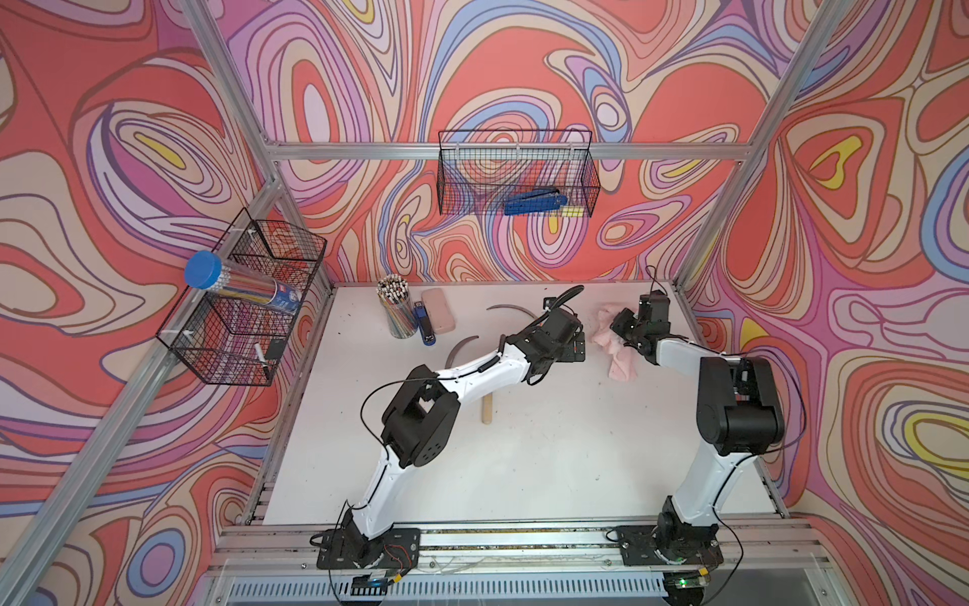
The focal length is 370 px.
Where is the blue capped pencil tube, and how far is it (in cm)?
(206, 269), 63.1 cm
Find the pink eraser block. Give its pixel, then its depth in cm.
(443, 322), 109.8 cm
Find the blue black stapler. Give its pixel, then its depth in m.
(428, 337), 1.069 m
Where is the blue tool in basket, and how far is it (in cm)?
(550, 200), 87.3 cm
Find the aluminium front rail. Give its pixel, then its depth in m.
(791, 550), 0.752 m
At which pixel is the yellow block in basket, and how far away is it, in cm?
(574, 211), 85.8 cm
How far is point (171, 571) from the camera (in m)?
0.649
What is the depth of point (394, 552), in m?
0.738
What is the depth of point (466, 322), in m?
1.106
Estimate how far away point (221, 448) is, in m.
0.783
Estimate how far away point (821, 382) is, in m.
0.735
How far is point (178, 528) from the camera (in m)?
0.665
